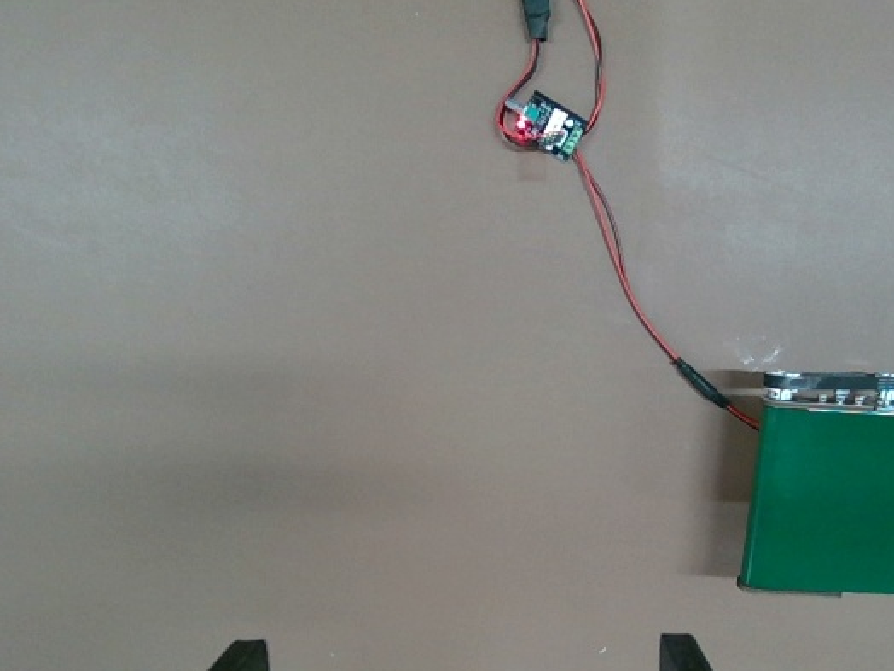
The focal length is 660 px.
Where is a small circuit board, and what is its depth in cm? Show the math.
Position in the image: (548, 125)
Edge pixels: (522, 111), (577, 142)
Apparent span = √((577 − 522)² + (142 − 111)²) = 63 px
Physical span ≈ 4.9 cm
Depth = focal length × physical span / apparent span = 660 × 4.9 / 63 = 51.3 cm
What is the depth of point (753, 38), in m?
0.513
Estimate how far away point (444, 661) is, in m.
0.614
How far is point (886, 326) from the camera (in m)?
0.558
